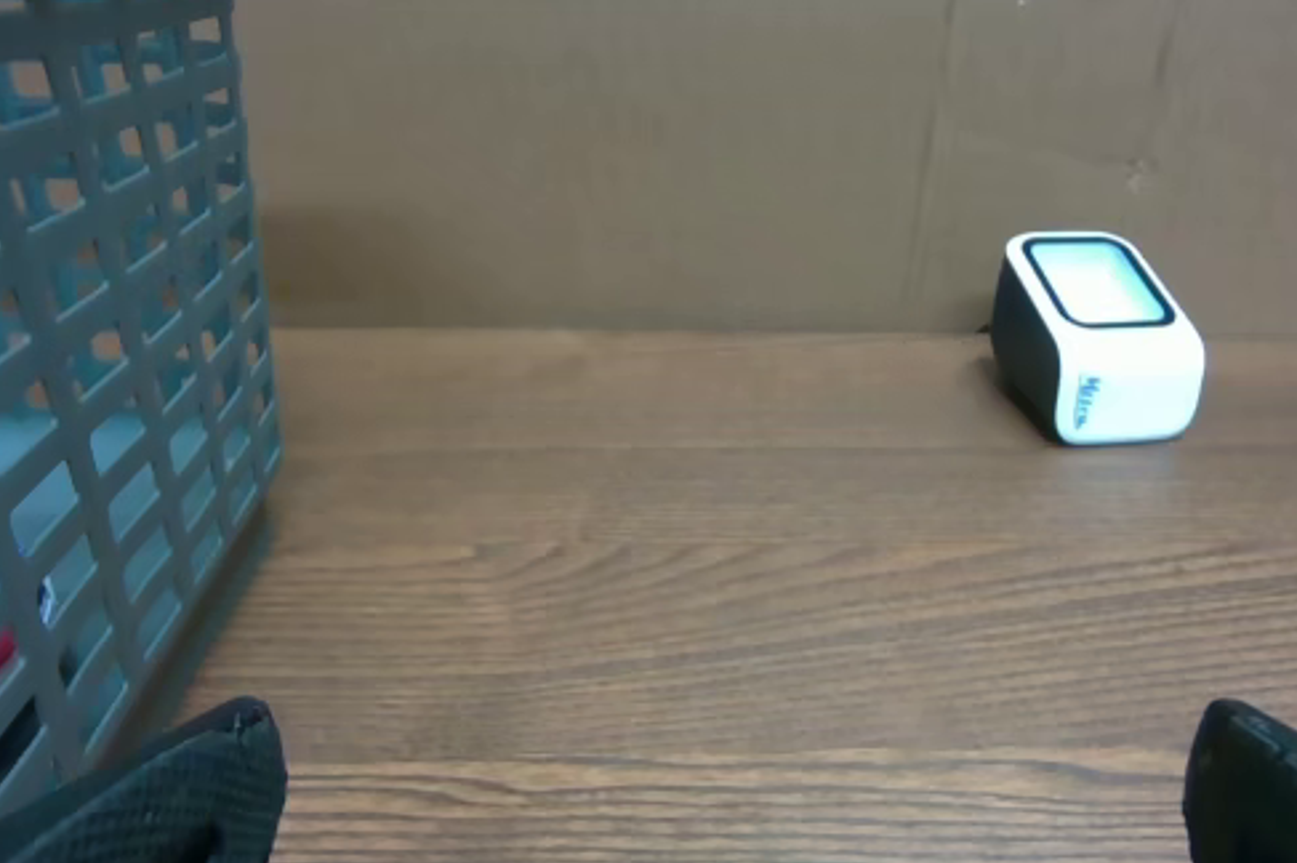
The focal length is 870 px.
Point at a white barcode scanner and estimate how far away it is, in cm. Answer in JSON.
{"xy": [1093, 334], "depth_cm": 47.1}
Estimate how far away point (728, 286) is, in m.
0.61
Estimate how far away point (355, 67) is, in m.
0.53
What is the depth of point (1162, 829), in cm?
28.1
